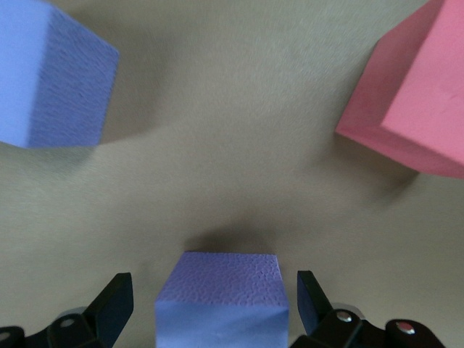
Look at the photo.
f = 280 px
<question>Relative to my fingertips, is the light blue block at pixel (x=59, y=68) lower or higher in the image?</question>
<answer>higher</answer>
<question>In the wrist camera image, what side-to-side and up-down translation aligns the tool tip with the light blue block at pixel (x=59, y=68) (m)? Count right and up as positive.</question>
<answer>-0.068, +0.111</answer>
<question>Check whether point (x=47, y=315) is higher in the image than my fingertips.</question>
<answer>no</answer>
